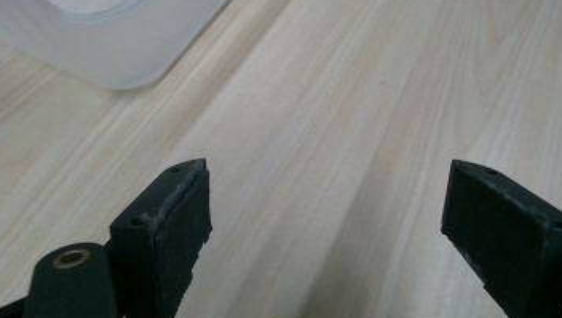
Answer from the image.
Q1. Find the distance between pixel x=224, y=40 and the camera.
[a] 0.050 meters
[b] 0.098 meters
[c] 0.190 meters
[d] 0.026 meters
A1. [c]

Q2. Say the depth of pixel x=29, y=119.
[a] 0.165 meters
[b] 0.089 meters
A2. [a]

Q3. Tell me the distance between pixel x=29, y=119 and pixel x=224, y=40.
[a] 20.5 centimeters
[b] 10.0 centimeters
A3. [b]

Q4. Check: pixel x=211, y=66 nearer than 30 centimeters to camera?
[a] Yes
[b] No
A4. [a]

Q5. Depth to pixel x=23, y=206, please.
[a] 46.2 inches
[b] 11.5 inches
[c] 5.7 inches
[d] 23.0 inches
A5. [c]

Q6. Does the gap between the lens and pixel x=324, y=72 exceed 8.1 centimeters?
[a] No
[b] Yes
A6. [b]

